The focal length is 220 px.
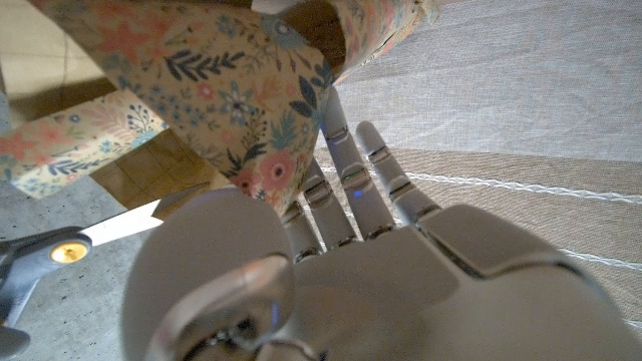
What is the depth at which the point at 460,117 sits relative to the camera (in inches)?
16.26

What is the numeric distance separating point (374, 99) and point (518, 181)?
0.298 metres

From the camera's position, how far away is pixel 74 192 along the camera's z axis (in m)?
0.655

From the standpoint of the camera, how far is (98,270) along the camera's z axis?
0.733 m

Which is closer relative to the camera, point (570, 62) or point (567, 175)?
point (570, 62)

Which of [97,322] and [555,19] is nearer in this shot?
[555,19]

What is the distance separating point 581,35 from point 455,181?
0.251 meters

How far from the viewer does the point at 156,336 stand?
40 millimetres

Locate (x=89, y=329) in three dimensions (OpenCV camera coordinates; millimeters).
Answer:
(-743, 431, 732)

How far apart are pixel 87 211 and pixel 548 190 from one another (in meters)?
1.151

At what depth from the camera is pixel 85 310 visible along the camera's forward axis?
0.717m

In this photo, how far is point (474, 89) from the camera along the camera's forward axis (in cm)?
39.1

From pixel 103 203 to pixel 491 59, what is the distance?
106.4 centimetres

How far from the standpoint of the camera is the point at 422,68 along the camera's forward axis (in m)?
0.412

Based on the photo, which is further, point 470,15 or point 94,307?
point 94,307

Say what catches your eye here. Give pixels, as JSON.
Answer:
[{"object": "scissors blade", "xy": [121, 226]}]

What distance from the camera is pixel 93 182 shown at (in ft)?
2.266

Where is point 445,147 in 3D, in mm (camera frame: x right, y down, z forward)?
(254, -69, 439)
